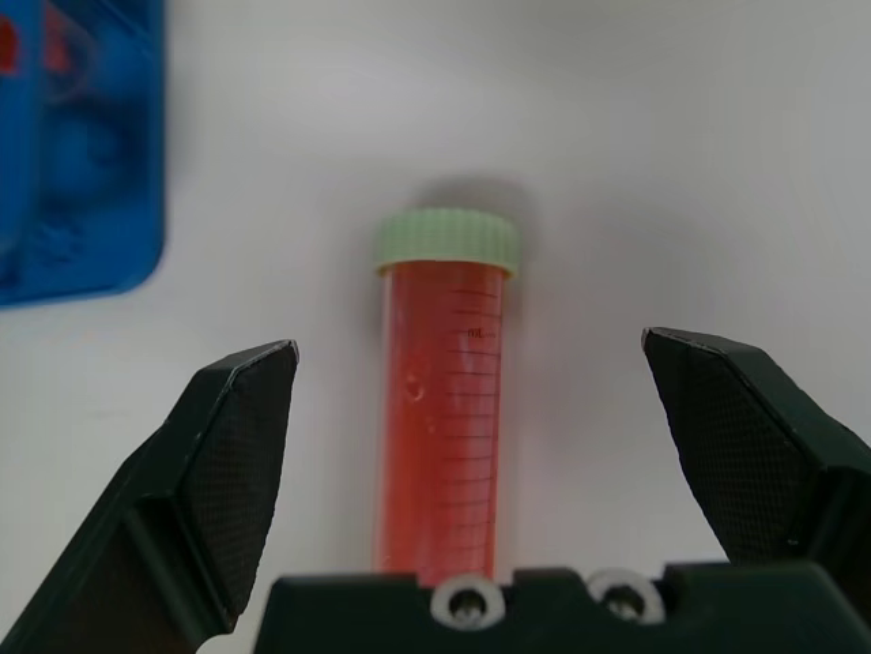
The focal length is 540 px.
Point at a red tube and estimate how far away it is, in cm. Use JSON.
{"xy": [442, 423], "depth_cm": 12.3}
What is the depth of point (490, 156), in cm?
14.8
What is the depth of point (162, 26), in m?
0.157
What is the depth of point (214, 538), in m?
0.067
